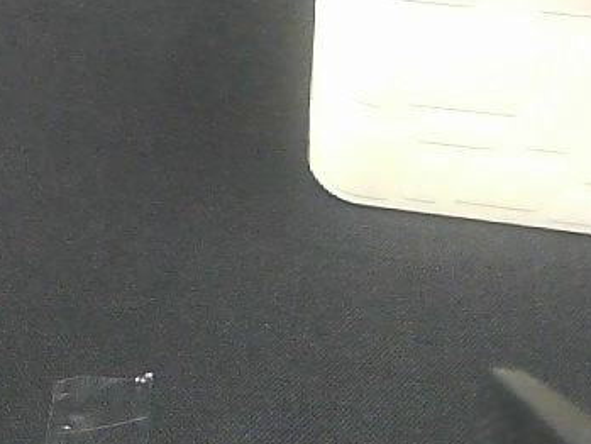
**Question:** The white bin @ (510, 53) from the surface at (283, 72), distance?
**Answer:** 0.186m

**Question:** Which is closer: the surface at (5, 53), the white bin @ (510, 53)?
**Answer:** the white bin @ (510, 53)

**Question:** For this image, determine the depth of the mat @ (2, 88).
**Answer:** 0.480m

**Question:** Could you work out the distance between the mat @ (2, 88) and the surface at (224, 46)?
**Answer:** 0.137m

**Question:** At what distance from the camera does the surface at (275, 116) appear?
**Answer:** 0.488m

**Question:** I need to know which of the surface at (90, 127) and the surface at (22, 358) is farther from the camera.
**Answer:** the surface at (90, 127)

